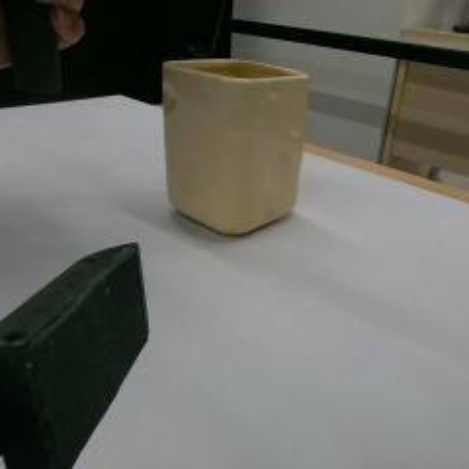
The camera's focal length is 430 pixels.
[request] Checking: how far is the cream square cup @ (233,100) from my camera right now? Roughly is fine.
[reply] 0.25 meters
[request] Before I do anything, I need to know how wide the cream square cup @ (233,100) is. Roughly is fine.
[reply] 0.10 meters
